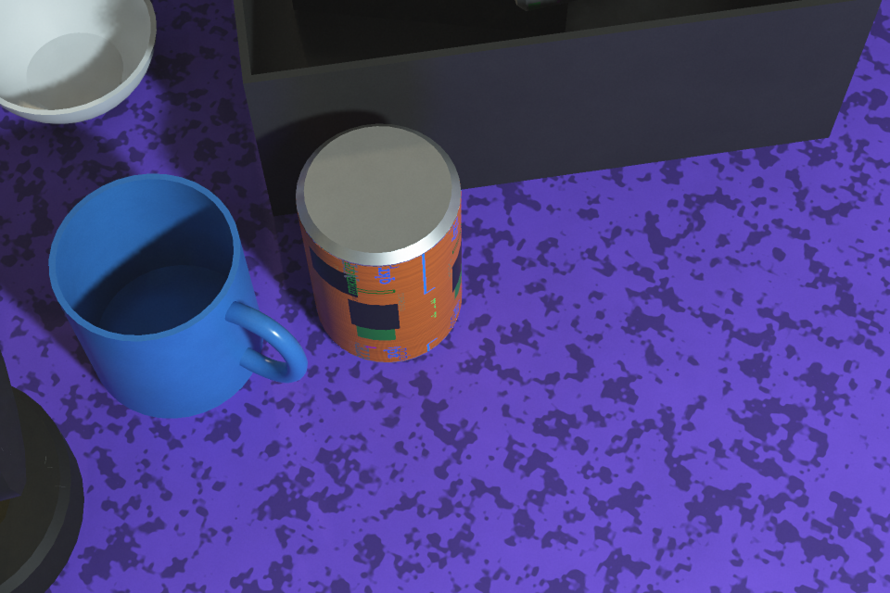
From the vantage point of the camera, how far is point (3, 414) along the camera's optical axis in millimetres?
629

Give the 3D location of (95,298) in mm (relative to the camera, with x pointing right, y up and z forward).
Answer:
(-173, -1, 751)

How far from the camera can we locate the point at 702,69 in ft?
2.42

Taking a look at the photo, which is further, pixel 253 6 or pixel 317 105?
pixel 253 6

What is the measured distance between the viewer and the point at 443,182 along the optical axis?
676mm

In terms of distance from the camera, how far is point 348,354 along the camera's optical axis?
0.76 meters

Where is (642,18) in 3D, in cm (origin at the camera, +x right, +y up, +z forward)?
(11.0, 15.5, 84.8)

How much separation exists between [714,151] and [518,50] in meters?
0.16

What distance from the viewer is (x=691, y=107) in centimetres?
76.6

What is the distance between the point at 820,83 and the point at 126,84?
356 millimetres

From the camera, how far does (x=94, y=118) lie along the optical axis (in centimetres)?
82.6

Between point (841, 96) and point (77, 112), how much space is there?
15.51 inches

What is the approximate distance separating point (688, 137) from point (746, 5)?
10.9 cm

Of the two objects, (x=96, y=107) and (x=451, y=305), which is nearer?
(x=451, y=305)

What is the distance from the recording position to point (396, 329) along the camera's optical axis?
28.33 inches

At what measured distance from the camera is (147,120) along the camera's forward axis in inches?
32.48

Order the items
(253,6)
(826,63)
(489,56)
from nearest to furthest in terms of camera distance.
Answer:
1. (489,56)
2. (826,63)
3. (253,6)
